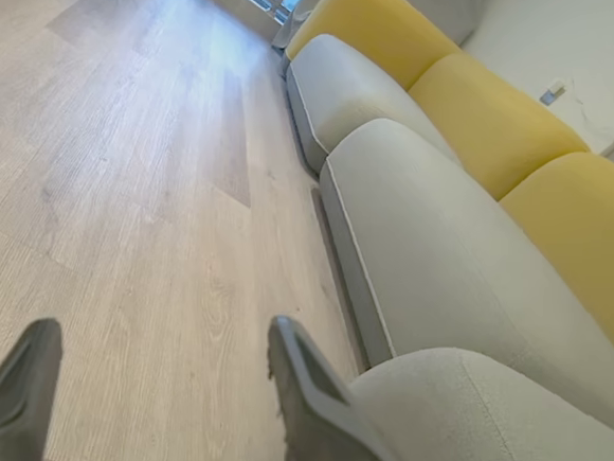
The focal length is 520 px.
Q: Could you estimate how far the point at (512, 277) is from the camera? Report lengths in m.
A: approx. 1.151 m
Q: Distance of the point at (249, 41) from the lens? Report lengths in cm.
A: approx. 316.5 cm
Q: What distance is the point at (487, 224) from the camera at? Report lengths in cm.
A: approx. 140.1 cm
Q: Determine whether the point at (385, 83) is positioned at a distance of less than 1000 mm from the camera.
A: no
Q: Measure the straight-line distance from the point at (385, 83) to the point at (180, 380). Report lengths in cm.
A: approx. 189.2 cm
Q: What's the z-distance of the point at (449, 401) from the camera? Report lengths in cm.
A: approx. 64.3 cm
